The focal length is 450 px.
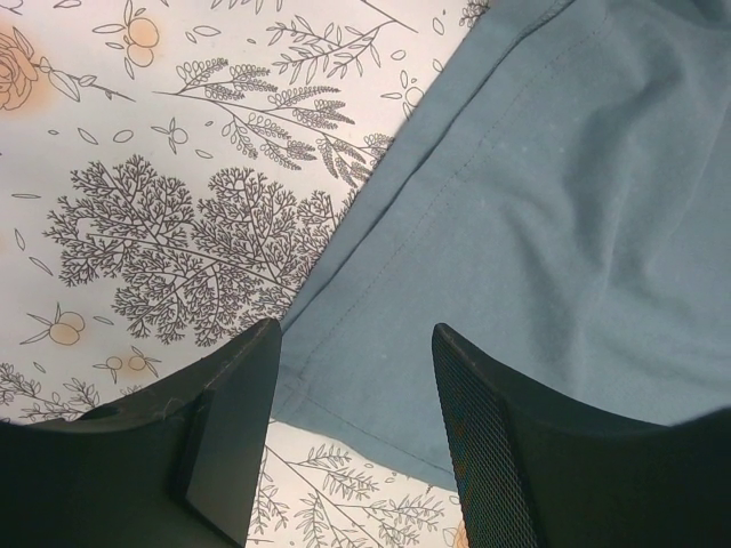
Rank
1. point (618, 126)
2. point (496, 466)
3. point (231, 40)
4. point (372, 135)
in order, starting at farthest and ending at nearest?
point (618, 126) → point (372, 135) → point (231, 40) → point (496, 466)

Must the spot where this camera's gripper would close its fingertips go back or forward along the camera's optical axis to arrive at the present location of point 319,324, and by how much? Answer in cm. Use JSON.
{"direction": "forward", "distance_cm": 5.8}

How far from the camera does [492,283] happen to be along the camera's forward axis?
224mm

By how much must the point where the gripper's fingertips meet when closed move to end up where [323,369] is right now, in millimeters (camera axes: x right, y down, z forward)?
(-14, 25, 64)

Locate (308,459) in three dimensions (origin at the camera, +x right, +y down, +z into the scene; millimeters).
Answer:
(-24, 92, 226)

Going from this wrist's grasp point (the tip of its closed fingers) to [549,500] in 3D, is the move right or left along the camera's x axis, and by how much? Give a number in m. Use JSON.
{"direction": "right", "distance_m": 0.028}

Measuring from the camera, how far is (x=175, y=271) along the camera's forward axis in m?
0.185

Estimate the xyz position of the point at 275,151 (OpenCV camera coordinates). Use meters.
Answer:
(-0.033, -0.052, 0.182)

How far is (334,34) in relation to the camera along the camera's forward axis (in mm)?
175

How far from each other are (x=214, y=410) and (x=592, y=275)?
21.8 cm

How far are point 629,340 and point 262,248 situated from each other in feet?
0.709

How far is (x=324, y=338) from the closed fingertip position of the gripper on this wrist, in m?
0.062

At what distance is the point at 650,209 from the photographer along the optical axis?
236mm

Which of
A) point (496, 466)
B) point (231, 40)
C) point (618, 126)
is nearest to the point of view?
point (496, 466)

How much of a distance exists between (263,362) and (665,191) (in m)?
0.230

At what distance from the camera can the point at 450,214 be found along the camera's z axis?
0.683 ft

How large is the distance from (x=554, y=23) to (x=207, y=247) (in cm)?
18.0

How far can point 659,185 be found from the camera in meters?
0.234

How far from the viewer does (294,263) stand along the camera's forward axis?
0.196 metres

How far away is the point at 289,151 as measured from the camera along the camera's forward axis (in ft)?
0.601

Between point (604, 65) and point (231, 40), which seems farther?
point (604, 65)

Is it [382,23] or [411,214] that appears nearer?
[382,23]

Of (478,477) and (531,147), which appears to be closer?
(478,477)

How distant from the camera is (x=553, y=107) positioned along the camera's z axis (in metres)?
0.207

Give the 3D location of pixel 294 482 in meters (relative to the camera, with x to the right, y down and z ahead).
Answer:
(-0.032, 0.104, 0.228)

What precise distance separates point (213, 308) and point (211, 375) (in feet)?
0.335

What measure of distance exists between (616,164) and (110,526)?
0.816ft
